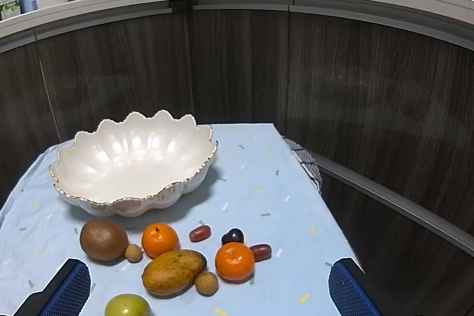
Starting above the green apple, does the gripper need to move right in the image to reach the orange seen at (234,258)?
Yes.
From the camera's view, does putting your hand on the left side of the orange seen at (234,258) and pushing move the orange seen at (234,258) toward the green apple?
No.
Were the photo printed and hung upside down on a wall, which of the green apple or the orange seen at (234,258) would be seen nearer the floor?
The orange.
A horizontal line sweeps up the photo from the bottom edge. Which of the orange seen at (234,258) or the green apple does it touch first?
The green apple.
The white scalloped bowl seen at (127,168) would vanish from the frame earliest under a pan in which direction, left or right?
Right.
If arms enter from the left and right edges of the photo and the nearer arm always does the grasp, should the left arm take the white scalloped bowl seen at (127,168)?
Yes.
